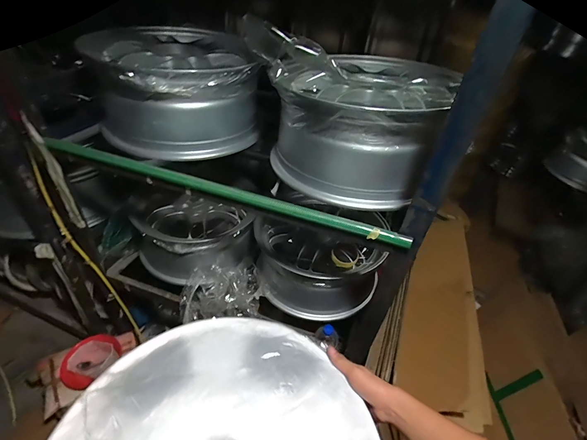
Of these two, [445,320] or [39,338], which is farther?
[39,338]

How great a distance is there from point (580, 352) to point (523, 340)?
0.776ft

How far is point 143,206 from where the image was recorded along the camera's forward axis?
48.82 inches

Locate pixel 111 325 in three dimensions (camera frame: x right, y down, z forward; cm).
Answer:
(-86.7, 50.3, 149.5)

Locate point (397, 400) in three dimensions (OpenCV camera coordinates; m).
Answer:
(0.165, 0.287, 0.497)

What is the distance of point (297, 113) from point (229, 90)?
228mm

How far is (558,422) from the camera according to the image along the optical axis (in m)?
1.357

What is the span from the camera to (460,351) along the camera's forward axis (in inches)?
54.88

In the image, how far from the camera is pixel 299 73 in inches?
29.89

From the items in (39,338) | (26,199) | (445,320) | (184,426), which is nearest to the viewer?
(184,426)

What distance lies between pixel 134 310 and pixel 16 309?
89.5cm

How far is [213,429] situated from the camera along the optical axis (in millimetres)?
473

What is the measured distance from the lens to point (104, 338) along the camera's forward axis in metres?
1.301

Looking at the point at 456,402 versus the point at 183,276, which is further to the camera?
the point at 456,402

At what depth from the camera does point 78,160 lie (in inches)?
30.75

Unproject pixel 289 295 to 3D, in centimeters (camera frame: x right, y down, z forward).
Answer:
(-1.2, 25.6, 105.5)

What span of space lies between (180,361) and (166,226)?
683mm

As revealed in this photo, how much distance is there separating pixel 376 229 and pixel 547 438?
154.1 cm

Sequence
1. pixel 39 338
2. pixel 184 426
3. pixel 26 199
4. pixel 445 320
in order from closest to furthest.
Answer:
pixel 184 426 < pixel 26 199 < pixel 445 320 < pixel 39 338

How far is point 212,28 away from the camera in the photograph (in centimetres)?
105.7

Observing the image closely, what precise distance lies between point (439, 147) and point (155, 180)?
2.039 feet

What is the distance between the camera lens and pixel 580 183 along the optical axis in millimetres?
2118

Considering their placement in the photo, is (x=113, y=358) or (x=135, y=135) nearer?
(x=135, y=135)
